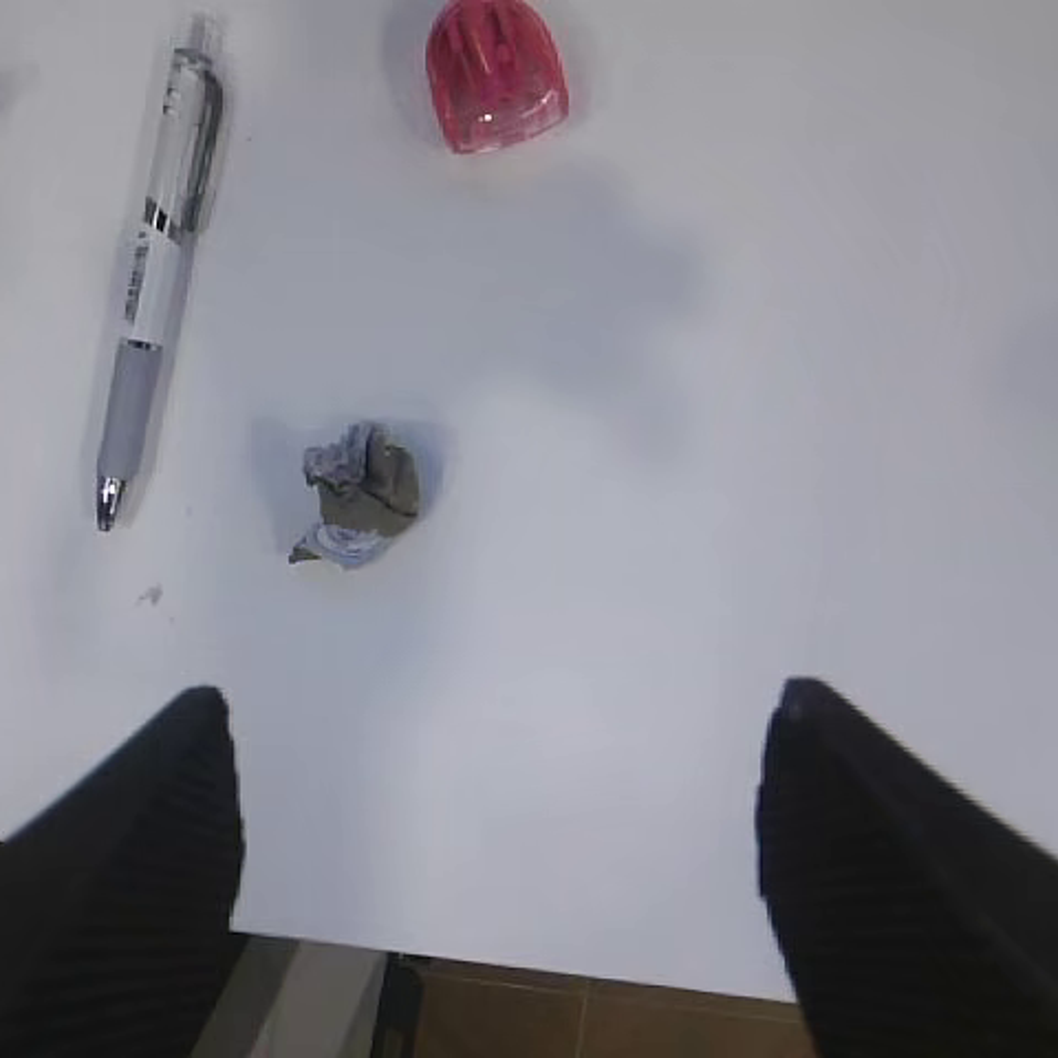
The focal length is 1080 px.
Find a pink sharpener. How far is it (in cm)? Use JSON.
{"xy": [499, 71], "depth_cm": 30.2}
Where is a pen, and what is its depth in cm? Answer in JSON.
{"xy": [155, 287], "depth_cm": 31.1}
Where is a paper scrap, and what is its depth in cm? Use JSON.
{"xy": [362, 494], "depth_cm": 29.7}
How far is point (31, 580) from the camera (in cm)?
32.4
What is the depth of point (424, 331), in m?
0.320
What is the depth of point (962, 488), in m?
0.320
